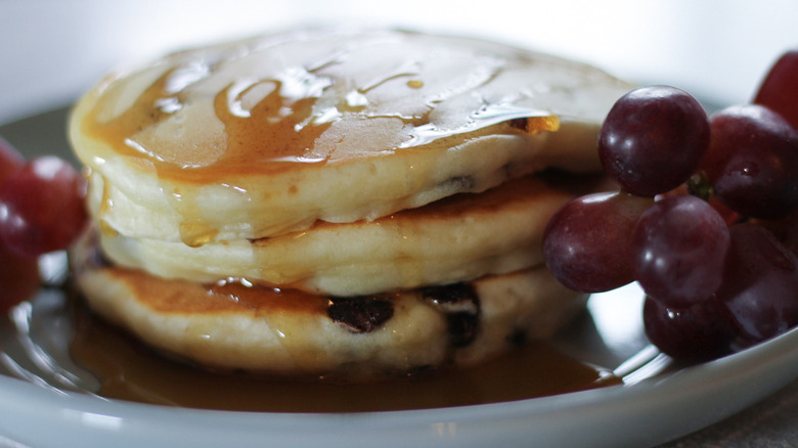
Operator: From the camera's point of view, is the single grape near 653,139 more than 40 cm away? Answer yes or no.
Robot: No.
Operator: what is distance of the chocolate chip near 360,312 to the camera
In centimetres, please.
Robot: Approx. 22.8 cm.
Operator: camera to the top pancake near 327,129 distance pls
In centimetres, please.
Robot: Approx. 22.5 cm.
Operator: At what distance from the camera does the stack of pancake near 336,197 appear (centimetres)?
Robot: Approx. 21.8 cm.
Operator: Checking: how far is point 573,218 from my camera right now (centimetres)?
Robot: Approx. 21.8 cm.
Operator: please estimate depth for point 287,96
In centimetres, please.
Robot: Approx. 23.8 cm.
Operator: The chocolate chip near 360,312 is how far from the stack of pancake near 336,197 (centimetres)?
Robot: Approx. 2.4 cm.
Operator: How far is it from the single grape near 653,139 over to the top pancake near 327,129 (centimetres)?
Robot: Approx. 6.0 cm.
